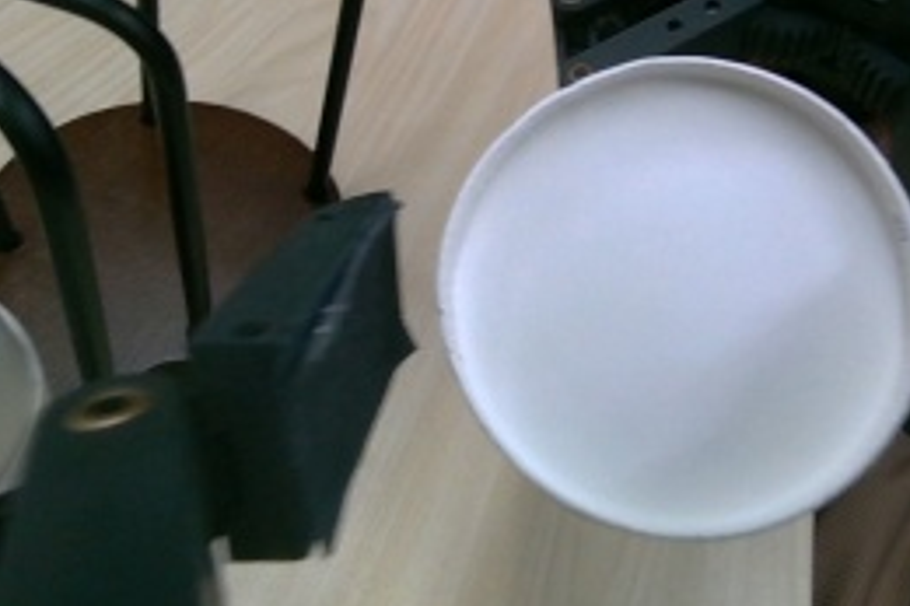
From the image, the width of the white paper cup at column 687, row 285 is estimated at 5.2 centimeters.
